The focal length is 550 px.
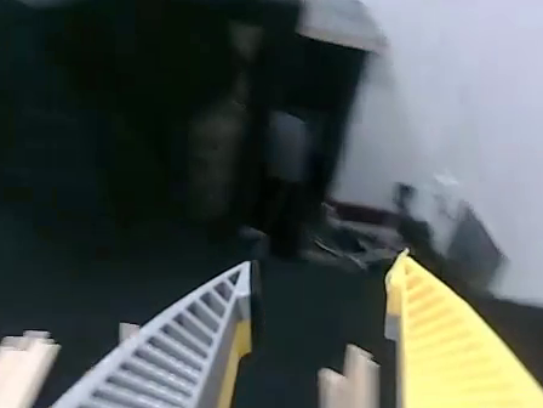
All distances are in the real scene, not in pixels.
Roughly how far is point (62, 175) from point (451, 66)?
4.257 ft

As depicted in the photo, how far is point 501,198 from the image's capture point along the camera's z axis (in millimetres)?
1344

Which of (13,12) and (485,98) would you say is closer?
(13,12)

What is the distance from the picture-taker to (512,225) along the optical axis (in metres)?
1.29

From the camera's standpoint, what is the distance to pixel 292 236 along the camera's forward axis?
1.17m

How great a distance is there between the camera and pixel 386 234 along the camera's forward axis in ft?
6.13

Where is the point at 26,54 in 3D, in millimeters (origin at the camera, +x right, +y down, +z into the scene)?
(-258, -158, 585)

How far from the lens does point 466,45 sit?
1.56 meters

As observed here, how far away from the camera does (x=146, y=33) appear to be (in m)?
0.57

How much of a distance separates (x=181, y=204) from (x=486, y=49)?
1.07 meters

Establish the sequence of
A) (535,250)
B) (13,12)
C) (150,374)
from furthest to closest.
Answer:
(535,250)
(13,12)
(150,374)

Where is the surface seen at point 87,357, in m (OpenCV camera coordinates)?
(-0.131, 0.109, 0.408)

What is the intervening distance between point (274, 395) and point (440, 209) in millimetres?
1351

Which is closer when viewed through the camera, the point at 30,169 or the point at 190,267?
the point at 190,267

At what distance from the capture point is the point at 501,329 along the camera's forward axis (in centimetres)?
52.2

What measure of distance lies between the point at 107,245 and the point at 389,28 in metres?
1.39

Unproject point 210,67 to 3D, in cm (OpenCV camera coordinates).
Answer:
(-7.1, -15.8, 63.6)

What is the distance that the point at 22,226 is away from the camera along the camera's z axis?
510 millimetres

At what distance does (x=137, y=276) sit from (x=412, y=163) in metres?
1.48

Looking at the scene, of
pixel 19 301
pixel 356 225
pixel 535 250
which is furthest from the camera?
pixel 356 225

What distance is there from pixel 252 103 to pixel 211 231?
0.737 feet

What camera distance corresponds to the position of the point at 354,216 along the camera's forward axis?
196.3cm

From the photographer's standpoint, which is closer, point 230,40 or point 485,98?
point 230,40
